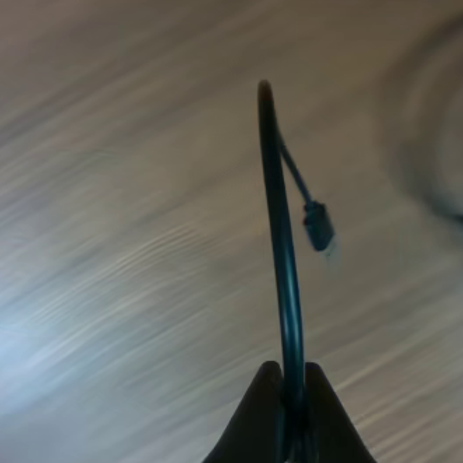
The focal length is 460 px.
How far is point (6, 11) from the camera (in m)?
0.325
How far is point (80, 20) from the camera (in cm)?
32.4
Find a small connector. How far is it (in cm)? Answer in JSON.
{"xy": [316, 220], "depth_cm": 32.0}
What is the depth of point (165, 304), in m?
0.320
